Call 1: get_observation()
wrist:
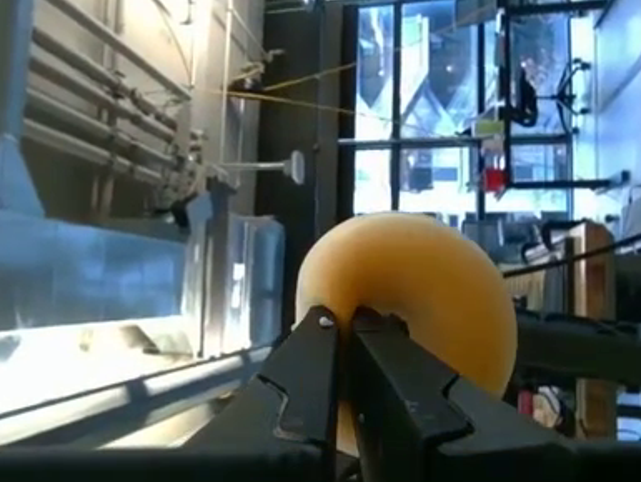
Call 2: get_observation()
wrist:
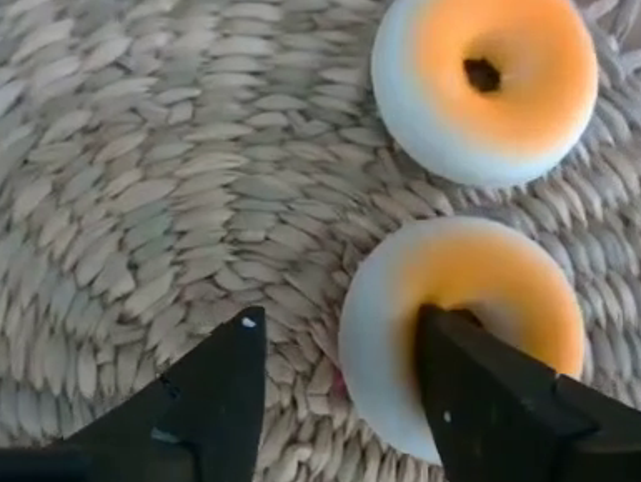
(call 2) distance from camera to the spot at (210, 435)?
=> 0.06 m
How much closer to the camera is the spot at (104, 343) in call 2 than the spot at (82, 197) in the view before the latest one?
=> 2.62 m
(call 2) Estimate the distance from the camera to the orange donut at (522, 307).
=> 0.11 m
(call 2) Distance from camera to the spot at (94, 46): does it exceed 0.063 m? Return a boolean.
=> true
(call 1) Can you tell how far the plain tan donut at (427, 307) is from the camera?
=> 0.11 m
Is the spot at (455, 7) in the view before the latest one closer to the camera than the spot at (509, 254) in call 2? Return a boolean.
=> false
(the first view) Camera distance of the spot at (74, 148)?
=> 2.61 m
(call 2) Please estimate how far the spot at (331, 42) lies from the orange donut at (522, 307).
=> 0.07 m
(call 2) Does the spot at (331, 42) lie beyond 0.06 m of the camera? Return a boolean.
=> true
